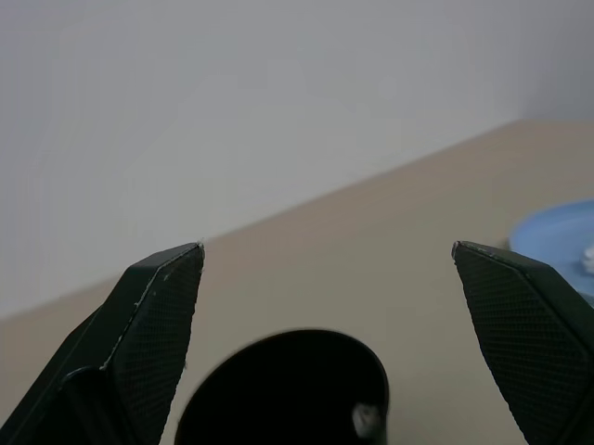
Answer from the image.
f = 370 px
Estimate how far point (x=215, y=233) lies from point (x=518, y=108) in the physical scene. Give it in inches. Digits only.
28.2
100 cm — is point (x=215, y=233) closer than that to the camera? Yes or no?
Yes
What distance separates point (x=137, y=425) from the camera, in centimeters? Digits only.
6.3
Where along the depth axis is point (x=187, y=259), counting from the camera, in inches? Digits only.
3.5
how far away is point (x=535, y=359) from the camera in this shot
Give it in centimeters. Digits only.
6.9
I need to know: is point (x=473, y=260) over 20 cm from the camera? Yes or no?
No
